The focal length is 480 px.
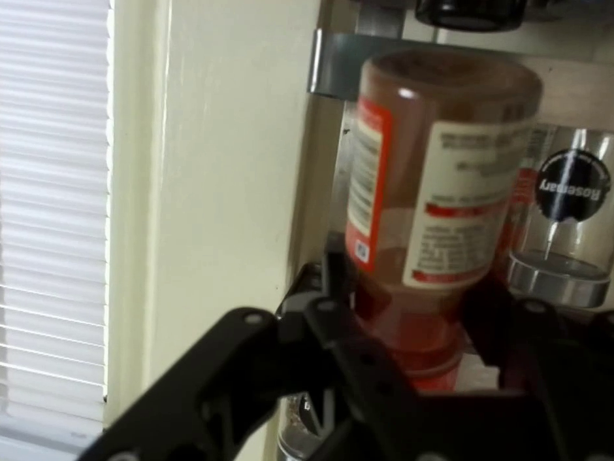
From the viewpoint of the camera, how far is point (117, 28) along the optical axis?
0.37 metres

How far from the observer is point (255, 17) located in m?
0.26

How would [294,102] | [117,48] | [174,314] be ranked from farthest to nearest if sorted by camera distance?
[117,48] > [174,314] > [294,102]

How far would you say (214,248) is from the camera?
0.29 meters

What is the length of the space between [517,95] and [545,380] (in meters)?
0.07

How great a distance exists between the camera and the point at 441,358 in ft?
0.49

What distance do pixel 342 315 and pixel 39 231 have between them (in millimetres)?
390

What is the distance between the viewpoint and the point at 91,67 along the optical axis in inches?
15.06

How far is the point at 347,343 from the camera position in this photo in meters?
0.10

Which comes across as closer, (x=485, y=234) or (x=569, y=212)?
(x=485, y=234)

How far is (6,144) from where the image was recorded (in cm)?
41.0

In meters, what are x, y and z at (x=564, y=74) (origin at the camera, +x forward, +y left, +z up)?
(0.179, -0.096, 0.058)

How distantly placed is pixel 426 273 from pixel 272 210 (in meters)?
0.16

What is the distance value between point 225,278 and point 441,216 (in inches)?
7.70

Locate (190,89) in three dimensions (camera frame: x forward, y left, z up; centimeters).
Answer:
(27.0, 6.6, 7.9)

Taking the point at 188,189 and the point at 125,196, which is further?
the point at 125,196

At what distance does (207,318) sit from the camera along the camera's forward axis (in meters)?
0.31

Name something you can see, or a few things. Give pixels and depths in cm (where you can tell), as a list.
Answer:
- empty Rosemary jar (575, 195): 20.4 cm
- glass spice bottle (456, 202)
